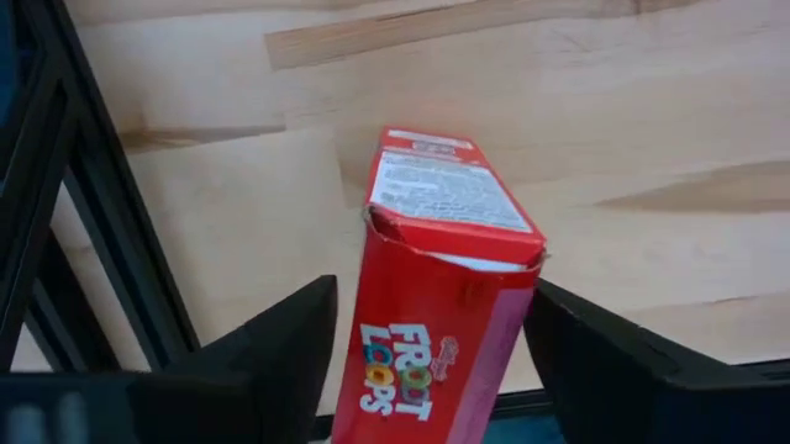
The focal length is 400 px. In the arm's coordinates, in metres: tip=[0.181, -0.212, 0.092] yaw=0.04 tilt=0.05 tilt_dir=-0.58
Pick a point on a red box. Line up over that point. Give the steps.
Red box: at (453, 253)
Going straight down, the gripper lands at: (434, 295)
Gap right in the picture ≈ 0.001 m
Gap up in the picture ≈ 0.021 m
Picture right, in the arm's axes = (cos(yaw), sin(yaw)) = (cos(0.04), sin(0.04)) = (0.999, 0.040)
Picture up, in the arm's axes = (-sin(yaw), cos(yaw)) = (-0.040, 0.999)
Move = gap right × picture right + gap up × picture up = 0.001 × (0.999, 0.040) + 0.021 × (-0.040, 0.999) = (0.000, 0.021) m
Target = tip + move = (0.181, -0.212) + (0.000, 0.021) = (0.181, -0.191) m
Distance to move = √(0.000² + 0.021²) = 0.021 m
Lined up already (within 0.02 m)? 0.021 ≥ 0.02, so no
